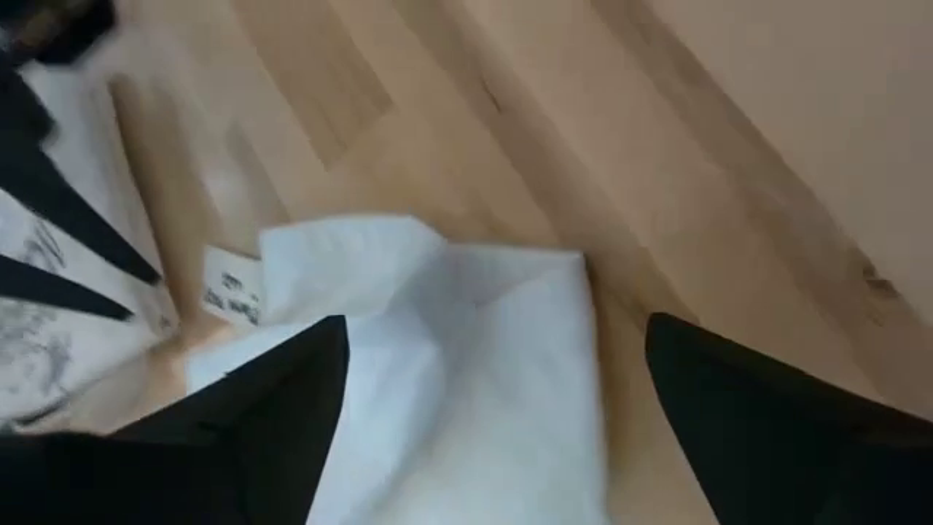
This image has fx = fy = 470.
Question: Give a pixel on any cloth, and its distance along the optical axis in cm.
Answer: x=454, y=363, 17 cm

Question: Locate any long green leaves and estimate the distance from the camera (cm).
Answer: no long green leaves visible

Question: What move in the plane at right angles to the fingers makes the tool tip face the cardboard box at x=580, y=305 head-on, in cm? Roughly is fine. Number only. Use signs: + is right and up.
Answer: no cardboard box in view

